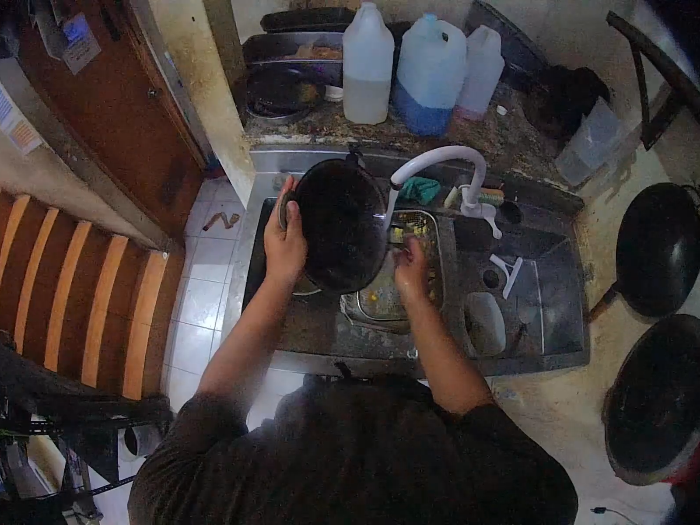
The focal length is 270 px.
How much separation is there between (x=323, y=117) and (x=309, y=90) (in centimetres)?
9.0

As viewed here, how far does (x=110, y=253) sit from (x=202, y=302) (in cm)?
70.7

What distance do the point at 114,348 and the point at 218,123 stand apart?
137.1cm

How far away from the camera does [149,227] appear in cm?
124.6

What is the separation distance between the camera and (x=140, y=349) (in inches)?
45.00

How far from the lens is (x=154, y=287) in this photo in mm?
1293

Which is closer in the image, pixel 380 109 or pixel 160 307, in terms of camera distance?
pixel 380 109

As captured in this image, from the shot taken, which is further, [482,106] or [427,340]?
[482,106]

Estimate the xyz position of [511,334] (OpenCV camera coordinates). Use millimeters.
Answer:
(614, 265, 853)

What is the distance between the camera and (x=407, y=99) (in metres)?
0.588

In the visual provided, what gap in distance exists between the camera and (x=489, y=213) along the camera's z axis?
0.577 meters

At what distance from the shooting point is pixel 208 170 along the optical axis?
165.6cm

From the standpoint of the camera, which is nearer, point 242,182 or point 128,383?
point 242,182

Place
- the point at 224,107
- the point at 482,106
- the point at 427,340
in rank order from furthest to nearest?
the point at 482,106 > the point at 224,107 > the point at 427,340

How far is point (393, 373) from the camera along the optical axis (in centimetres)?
56.0

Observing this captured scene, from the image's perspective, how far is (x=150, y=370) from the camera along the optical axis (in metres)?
1.155

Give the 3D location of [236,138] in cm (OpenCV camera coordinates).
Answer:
(-32.6, -36.8, 67.7)

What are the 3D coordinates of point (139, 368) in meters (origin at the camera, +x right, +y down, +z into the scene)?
(-1.209, 0.608, 1.102)

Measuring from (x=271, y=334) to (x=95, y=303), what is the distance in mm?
1553

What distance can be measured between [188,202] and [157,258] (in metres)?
0.449

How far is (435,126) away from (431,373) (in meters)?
0.603

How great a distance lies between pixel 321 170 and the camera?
0.600m

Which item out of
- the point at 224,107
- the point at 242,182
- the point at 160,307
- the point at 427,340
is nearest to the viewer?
the point at 427,340
